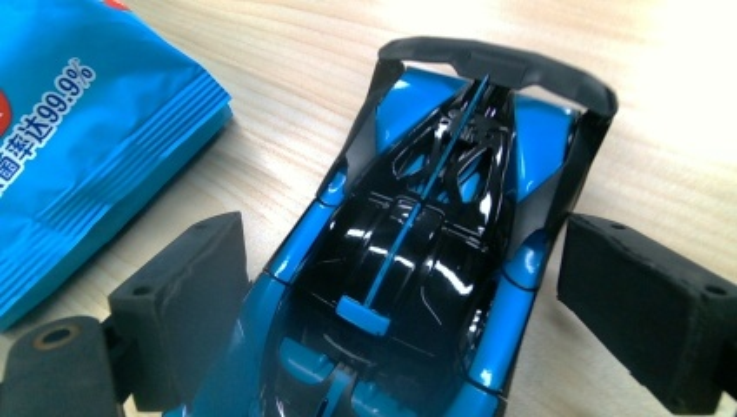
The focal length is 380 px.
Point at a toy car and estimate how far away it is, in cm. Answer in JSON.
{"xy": [385, 313], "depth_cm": 7.4}
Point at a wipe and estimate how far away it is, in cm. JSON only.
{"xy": [113, 106], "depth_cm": 10.9}
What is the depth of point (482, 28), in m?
0.165
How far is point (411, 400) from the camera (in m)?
0.070
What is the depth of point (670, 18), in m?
0.153
